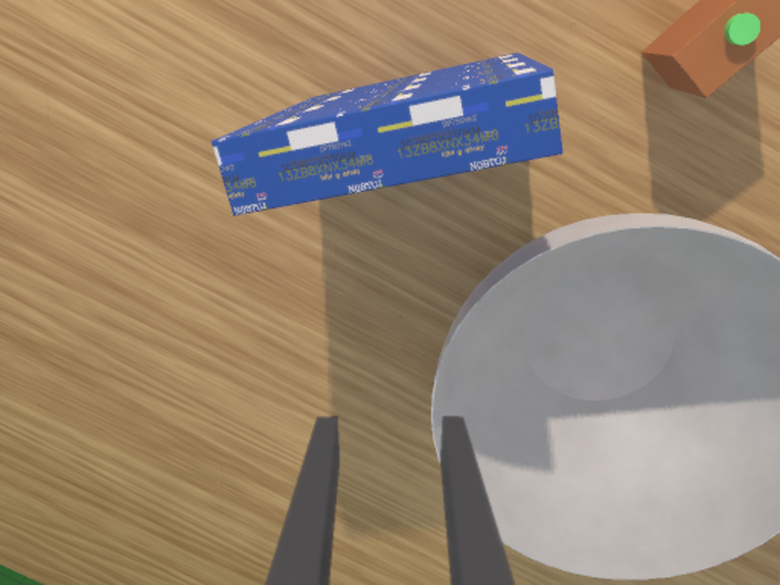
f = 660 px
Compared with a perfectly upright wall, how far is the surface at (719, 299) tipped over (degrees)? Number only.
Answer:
44
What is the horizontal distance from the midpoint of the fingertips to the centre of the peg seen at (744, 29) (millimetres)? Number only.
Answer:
172
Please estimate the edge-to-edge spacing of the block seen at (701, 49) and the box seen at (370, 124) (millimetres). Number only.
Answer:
79
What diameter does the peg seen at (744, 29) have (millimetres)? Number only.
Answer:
16
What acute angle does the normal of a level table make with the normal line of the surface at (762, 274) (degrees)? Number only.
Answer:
67
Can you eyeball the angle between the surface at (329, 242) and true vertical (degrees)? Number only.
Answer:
90
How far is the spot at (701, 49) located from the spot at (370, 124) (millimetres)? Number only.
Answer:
216
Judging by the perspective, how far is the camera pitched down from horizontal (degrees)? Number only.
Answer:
68
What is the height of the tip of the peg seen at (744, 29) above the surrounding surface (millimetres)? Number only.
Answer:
7
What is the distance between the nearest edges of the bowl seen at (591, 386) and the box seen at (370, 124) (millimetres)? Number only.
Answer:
64
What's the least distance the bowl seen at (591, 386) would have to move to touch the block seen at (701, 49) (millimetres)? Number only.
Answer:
68
